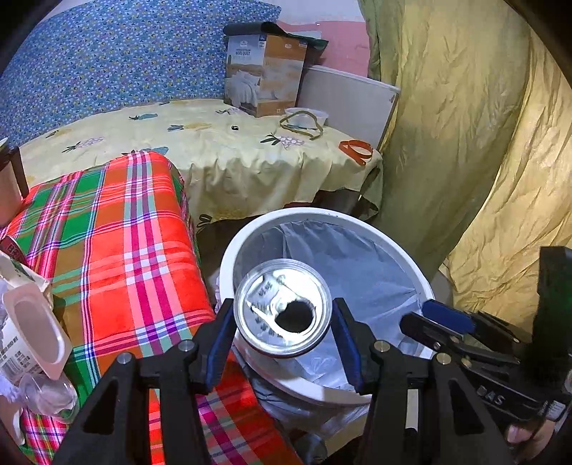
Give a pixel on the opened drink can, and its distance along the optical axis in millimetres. (282,308), 100 mm
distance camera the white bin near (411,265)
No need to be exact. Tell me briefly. The depth at the white bin near (411,265) is 253 mm.
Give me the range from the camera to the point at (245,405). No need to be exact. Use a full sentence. The point at (245,405) lies at roughly 118 mm from the camera.
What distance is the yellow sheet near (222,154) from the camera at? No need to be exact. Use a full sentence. Measured from the camera, the yellow sheet near (222,154) is 546 mm away.
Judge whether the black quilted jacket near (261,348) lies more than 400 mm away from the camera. I can't see the black quilted jacket here.
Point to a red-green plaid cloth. (125,243)
